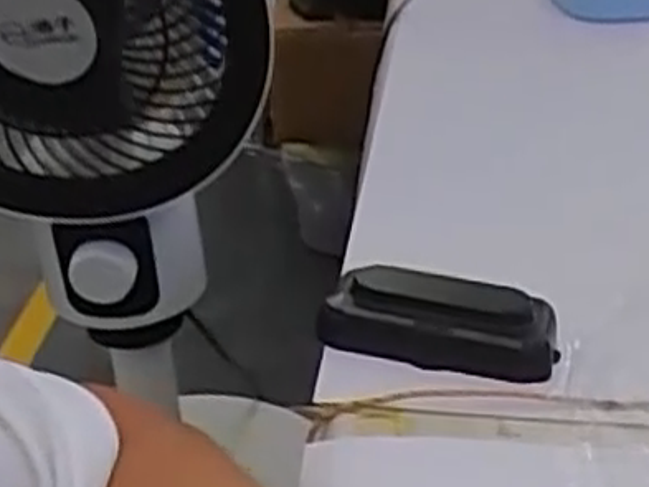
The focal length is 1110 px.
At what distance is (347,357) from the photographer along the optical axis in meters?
0.509

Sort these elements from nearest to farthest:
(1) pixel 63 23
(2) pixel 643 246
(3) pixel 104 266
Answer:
1. (1) pixel 63 23
2. (3) pixel 104 266
3. (2) pixel 643 246

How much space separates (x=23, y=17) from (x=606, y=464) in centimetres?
34.3

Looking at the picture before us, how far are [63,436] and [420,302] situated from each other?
213 millimetres

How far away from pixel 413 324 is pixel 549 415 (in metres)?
0.073

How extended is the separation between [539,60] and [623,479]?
27.37 inches

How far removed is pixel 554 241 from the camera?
1.388 m

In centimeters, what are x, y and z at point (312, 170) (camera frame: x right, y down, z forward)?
(-1.8, -12.6, 198.2)

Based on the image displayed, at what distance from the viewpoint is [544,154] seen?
1265 mm

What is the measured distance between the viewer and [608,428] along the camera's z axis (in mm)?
463

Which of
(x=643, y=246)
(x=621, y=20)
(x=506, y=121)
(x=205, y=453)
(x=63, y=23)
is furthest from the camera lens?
(x=643, y=246)

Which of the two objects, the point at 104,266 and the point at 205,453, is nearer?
the point at 205,453

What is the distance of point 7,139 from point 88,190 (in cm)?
4.7

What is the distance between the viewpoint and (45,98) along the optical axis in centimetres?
58.0

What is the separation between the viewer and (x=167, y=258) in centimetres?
70.0

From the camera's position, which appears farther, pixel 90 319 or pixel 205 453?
pixel 90 319

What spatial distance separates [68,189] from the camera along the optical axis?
61.0cm

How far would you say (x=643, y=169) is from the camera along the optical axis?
1.200 m

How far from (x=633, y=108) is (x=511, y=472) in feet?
2.448

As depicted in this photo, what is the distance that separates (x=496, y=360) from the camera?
0.489 meters

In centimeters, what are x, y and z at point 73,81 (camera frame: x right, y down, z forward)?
(-12.3, -7.9, 57.5)

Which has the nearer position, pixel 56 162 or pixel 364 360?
pixel 364 360

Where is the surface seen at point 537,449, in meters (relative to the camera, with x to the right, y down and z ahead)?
(0.087, 0.084, 0.443)
